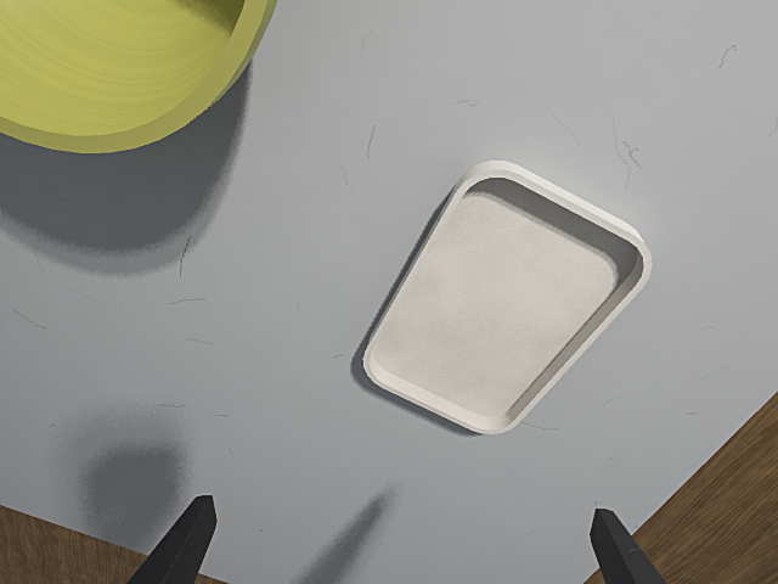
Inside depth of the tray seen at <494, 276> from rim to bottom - 8mm
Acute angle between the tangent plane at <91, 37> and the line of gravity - 40 degrees
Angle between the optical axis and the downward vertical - 32 degrees
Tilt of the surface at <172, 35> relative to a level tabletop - 46 degrees
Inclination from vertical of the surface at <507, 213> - 90 degrees
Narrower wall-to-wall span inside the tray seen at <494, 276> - 67mm
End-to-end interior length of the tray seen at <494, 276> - 100mm
